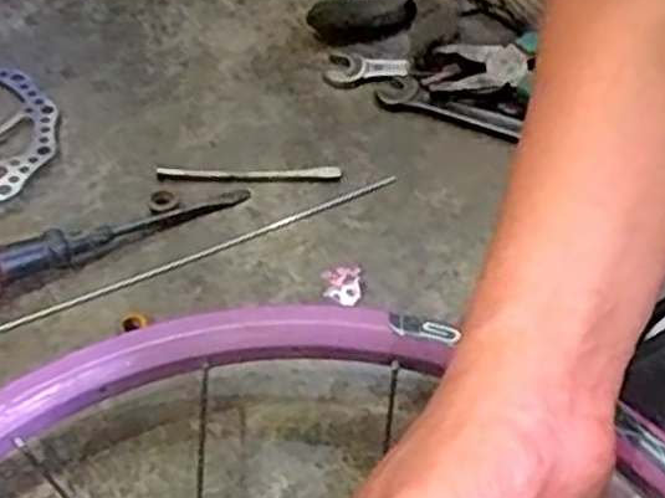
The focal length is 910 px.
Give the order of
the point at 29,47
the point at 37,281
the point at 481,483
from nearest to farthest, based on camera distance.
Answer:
the point at 481,483, the point at 37,281, the point at 29,47

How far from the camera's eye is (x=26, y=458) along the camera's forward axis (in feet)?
1.373

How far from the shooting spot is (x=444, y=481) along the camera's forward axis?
0.258m

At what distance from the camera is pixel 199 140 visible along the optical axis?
556mm

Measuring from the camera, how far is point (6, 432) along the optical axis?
386 mm

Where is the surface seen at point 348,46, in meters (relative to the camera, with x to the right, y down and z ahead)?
(0.011, -0.134, 0.611)

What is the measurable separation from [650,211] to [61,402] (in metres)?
0.252

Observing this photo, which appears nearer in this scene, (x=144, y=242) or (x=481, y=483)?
(x=481, y=483)

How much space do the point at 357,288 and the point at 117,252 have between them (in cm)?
13.0

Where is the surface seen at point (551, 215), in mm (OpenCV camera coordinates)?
(70, -11, 288)

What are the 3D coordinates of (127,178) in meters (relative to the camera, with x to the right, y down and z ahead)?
(-0.118, -0.041, 0.538)

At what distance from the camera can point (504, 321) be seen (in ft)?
0.931

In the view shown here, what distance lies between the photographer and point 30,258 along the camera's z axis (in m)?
0.473

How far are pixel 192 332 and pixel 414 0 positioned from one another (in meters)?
0.316

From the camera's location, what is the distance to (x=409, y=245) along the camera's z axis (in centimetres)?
50.8

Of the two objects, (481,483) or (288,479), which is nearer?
(481,483)

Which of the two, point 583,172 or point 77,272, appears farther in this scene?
point 77,272

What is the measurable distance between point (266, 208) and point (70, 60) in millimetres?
176

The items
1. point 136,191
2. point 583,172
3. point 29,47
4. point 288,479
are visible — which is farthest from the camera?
point 29,47

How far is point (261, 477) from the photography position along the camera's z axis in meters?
0.418

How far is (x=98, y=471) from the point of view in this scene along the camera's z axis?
419mm

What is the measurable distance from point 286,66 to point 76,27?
0.142m

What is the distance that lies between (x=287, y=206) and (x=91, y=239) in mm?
109
